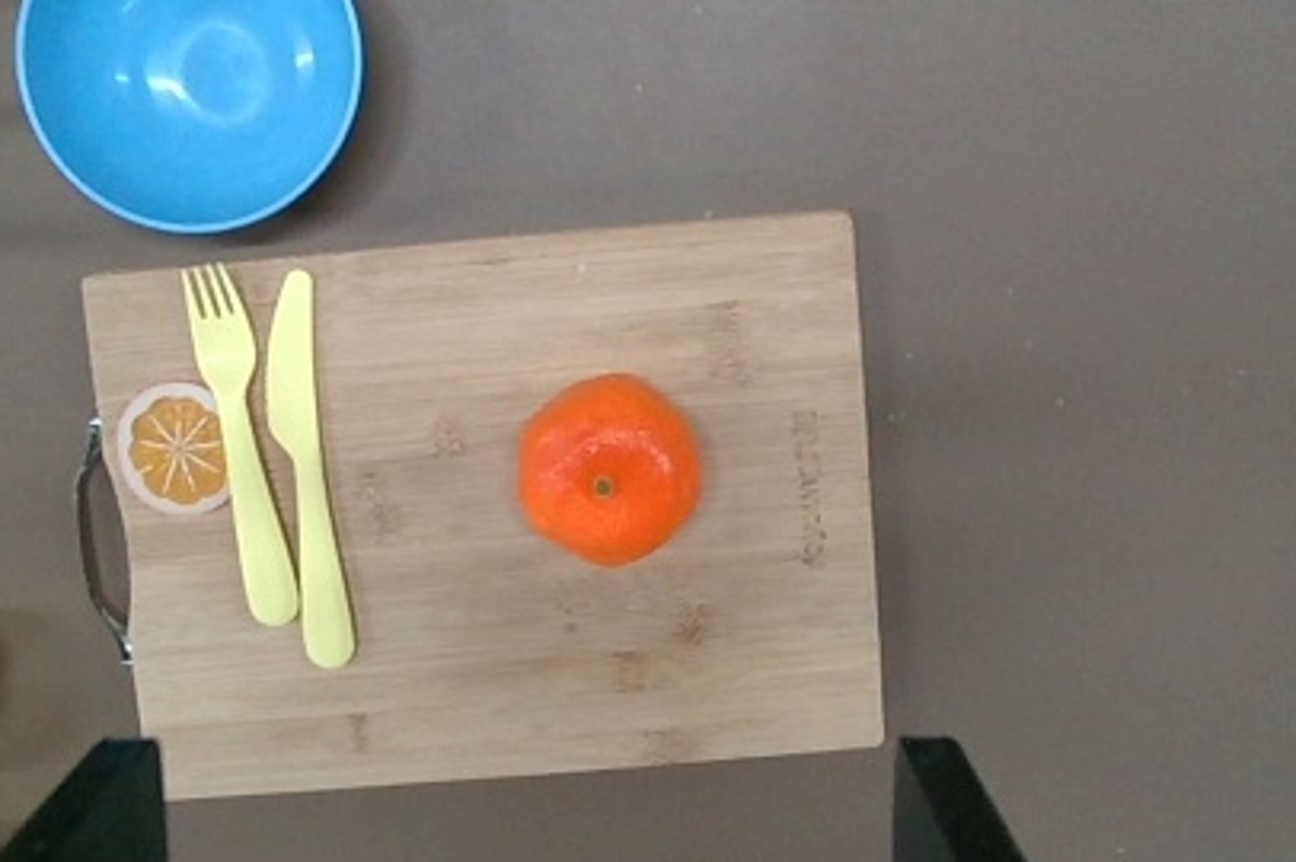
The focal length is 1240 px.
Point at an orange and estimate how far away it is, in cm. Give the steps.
Pixel: (611, 451)
Edge pixels: (544, 407), (672, 535)
Apparent size = √((672 − 544)² + (535 − 407)²) = 181 px
Physical size ≈ 7.1 cm
Distance from the camera = focal length × physical size / apparent size = 1240 × 7.1 / 181 = 48.6 cm
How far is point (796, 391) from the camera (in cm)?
52.7
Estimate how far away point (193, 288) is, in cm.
52.1
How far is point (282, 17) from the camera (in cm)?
51.1
